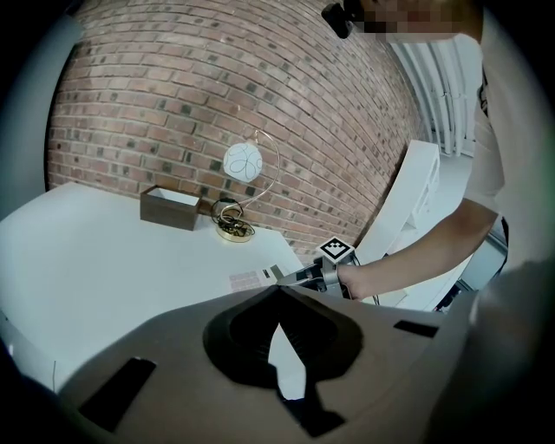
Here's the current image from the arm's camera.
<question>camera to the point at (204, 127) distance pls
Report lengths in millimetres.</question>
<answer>From where the picture was taken, the point at (204, 127) is about 397 mm away.</answer>
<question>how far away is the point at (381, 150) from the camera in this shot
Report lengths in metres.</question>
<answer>From where the picture was taken, the point at (381, 150) is about 0.767 m away.</answer>
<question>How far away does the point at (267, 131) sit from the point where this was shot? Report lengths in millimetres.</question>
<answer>The point at (267, 131) has a depth from the camera of 491 mm.</answer>
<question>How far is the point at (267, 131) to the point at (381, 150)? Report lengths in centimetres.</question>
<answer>The distance of the point at (267, 131) from the point at (381, 150) is about 89.2 cm.</answer>
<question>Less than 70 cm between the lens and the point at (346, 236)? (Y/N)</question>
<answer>N.</answer>
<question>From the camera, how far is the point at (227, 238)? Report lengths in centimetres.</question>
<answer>The point at (227, 238) lies at roughly 47.3 cm from the camera.</answer>
